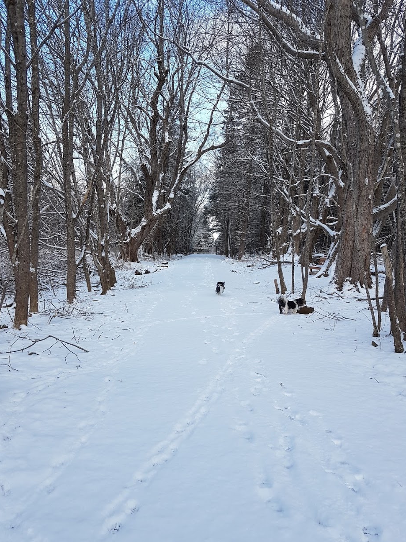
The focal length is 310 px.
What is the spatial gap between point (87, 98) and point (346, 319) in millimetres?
9721

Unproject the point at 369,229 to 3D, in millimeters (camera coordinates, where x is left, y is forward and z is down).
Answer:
(-4506, 8538, -1107)

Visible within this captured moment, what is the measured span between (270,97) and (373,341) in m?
9.18

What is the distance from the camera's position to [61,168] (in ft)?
29.5

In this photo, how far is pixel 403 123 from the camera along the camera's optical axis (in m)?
4.23

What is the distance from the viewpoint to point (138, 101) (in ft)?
49.2

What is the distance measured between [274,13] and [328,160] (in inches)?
166

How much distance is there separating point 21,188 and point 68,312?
111 inches

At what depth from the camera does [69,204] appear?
26.5ft

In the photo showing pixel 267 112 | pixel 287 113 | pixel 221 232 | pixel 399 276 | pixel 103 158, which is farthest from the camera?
pixel 221 232

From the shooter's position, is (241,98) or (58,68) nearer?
(58,68)

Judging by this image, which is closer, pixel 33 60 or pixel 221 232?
pixel 33 60

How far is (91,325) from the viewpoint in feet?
20.0

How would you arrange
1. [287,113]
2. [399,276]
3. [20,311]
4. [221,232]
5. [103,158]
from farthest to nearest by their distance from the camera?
[221,232] > [287,113] > [103,158] > [20,311] > [399,276]

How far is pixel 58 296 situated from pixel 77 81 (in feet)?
19.5

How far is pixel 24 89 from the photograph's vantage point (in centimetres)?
523

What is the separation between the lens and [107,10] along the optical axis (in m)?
8.00

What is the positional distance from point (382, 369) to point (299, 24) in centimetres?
812

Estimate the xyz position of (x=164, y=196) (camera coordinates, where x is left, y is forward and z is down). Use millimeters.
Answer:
(2207, 17559, -4179)

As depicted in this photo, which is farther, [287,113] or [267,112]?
[287,113]

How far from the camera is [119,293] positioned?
1020 cm

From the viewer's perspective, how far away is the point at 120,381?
361 centimetres

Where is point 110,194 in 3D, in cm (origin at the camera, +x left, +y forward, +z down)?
(437, 1464, -358)
